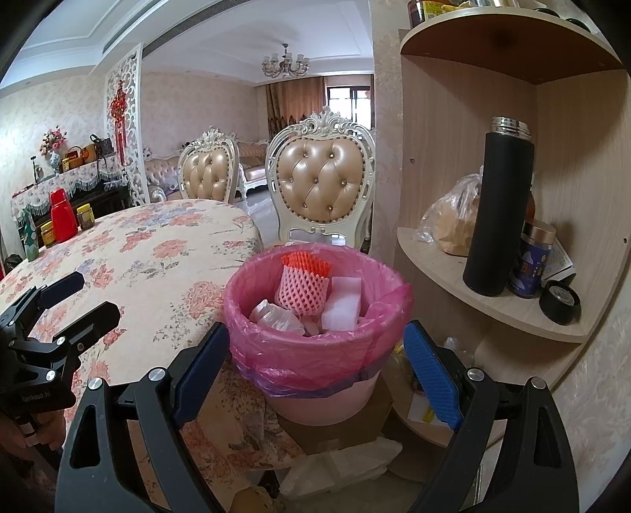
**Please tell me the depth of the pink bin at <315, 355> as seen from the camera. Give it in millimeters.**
219 millimeters

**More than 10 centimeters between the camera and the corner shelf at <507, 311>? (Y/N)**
Y

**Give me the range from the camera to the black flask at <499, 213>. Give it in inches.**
8 inches

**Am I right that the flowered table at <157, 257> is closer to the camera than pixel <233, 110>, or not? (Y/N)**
Y

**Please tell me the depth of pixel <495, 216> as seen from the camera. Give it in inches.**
9 inches

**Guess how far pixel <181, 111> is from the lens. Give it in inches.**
119 inches

